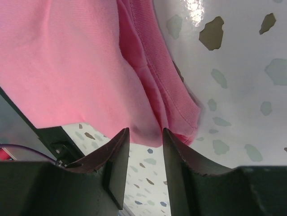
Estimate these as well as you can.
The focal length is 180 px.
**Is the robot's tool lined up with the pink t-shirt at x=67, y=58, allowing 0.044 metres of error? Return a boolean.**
false

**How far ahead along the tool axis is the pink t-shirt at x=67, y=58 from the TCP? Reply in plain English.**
Along the tool axis, the pink t-shirt at x=67, y=58 sits beyond the tool tip by 0.042 metres.

